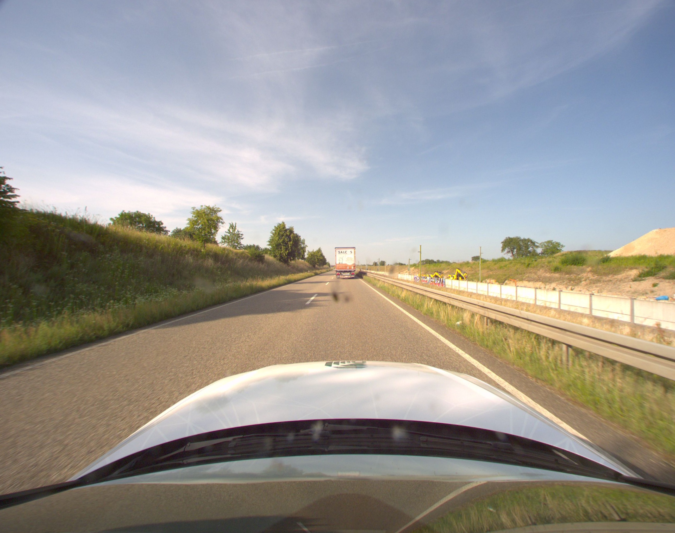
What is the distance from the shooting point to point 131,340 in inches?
224

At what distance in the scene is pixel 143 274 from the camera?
12.7 metres

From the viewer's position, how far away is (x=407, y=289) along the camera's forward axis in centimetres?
1211

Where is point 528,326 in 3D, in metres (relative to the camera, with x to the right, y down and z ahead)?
(3.07, 1.00, 4.16)

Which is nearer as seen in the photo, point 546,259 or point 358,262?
point 358,262

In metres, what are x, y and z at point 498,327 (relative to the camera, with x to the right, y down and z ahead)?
(3.30, 1.30, 5.34)

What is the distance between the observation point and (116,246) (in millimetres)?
13533

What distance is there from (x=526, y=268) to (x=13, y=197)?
74.9m

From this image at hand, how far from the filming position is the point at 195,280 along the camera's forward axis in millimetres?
16035

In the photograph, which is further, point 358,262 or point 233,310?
point 358,262

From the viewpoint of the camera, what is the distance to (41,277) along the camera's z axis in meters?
8.33

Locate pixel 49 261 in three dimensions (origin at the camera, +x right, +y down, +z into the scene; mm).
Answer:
(-11327, -120, 9776)

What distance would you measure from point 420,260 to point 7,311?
55.6 metres

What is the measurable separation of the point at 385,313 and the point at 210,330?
515 centimetres

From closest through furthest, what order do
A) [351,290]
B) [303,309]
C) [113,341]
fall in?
[113,341] < [303,309] < [351,290]

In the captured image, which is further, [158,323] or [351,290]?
[351,290]

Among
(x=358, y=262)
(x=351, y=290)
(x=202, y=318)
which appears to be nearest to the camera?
(x=202, y=318)

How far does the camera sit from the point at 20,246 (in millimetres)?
9239

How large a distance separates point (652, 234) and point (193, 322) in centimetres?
8404

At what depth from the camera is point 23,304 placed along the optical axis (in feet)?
23.9

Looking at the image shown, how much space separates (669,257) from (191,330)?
65.1 m

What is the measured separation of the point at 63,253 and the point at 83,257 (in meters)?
0.81

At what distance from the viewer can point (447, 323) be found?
20.7 ft
